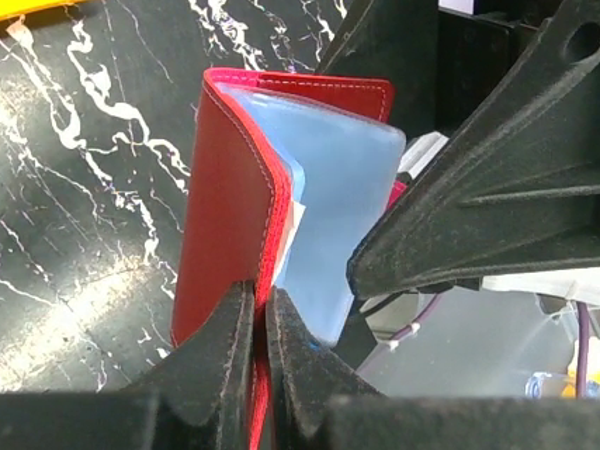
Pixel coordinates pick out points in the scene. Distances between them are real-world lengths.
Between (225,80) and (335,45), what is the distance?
0.178 feet

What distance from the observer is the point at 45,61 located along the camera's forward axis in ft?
1.25

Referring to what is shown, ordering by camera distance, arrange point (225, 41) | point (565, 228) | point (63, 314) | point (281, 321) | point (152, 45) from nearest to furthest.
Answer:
point (281, 321) → point (565, 228) → point (63, 314) → point (152, 45) → point (225, 41)

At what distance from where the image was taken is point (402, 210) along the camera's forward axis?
14.5cm

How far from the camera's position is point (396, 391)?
1.913 feet

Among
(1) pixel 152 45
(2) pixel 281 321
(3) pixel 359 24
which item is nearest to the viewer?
(2) pixel 281 321

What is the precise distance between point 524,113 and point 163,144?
0.34 metres

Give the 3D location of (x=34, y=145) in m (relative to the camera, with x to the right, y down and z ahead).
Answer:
(-0.185, -0.055, 0.371)

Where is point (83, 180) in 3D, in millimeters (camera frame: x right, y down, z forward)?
(-157, -32, 391)

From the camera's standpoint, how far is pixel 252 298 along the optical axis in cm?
12.9

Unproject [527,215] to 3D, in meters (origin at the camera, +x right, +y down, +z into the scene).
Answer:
(0.063, -0.002, 0.156)

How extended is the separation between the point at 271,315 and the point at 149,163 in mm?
334

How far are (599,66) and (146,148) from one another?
34.6cm

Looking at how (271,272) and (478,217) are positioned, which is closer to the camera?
(271,272)

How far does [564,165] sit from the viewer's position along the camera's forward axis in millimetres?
152

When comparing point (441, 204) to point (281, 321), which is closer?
point (281, 321)

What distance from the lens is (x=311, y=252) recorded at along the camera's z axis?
17.1cm

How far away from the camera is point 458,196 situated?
145mm

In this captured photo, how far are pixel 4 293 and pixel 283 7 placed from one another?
0.35 metres

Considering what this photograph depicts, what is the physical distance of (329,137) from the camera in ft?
0.54

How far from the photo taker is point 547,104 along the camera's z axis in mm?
132

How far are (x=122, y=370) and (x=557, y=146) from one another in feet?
1.13

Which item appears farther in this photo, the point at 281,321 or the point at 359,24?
the point at 359,24
